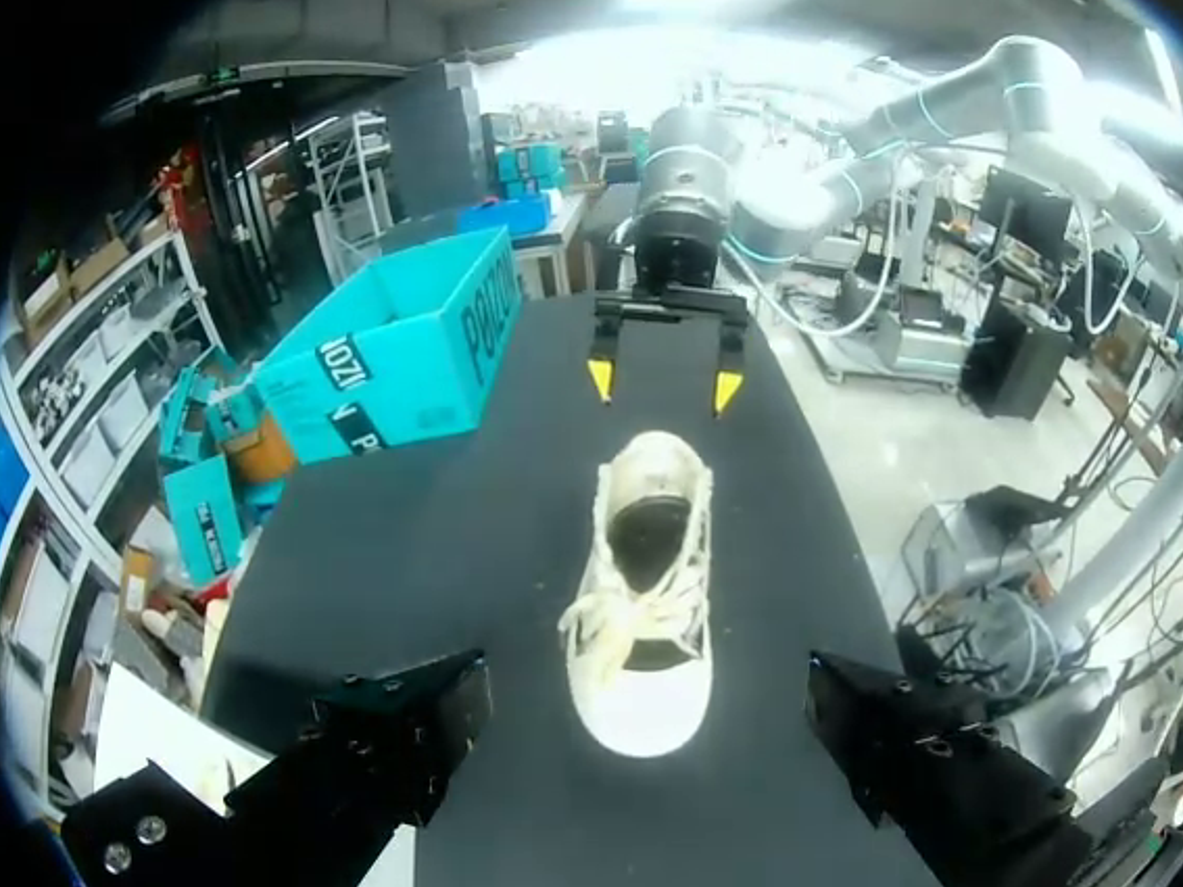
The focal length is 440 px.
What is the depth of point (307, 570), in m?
0.365
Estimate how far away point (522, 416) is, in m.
0.505
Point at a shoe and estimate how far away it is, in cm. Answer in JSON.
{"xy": [643, 595], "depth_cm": 25.8}
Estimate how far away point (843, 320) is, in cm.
205.1
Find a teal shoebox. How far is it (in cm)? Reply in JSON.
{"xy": [393, 355], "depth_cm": 39.0}
